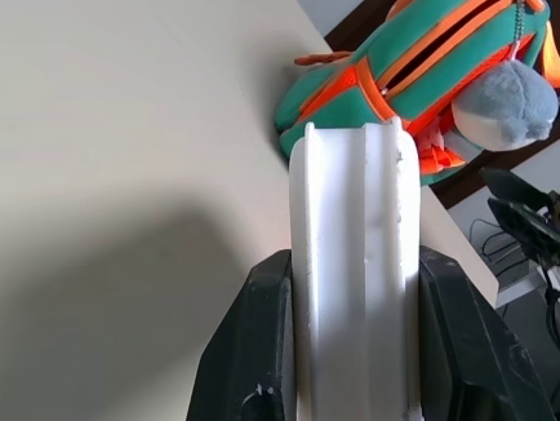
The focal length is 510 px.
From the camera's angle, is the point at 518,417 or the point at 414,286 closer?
the point at 518,417

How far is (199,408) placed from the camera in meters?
0.076

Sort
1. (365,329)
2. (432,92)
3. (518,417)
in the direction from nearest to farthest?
(518,417), (365,329), (432,92)

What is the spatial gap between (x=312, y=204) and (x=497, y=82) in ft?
1.151

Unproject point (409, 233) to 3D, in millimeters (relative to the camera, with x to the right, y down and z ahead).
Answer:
(27, 5, 106)

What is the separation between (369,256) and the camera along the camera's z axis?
0.345 feet

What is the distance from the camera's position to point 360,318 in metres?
0.105

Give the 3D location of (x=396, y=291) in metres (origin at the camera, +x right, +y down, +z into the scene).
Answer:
(0.024, 0.017, 0.104)

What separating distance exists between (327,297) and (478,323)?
3.1 cm

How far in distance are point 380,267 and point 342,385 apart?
0.087 feet

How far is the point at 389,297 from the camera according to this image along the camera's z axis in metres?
0.104

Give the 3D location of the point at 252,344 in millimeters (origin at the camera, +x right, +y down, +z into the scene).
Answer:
(-5, 23, 87)

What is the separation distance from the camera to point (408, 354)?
10.6 cm

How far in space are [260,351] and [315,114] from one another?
0.393m

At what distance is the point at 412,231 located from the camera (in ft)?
0.349

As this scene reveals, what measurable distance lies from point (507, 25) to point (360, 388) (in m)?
0.385

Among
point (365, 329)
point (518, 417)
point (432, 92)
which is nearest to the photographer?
point (518, 417)

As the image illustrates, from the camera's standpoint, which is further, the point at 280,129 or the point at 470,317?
the point at 280,129

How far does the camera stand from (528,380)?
0.075m

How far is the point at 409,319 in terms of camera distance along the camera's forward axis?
0.105 meters

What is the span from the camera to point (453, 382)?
76 mm
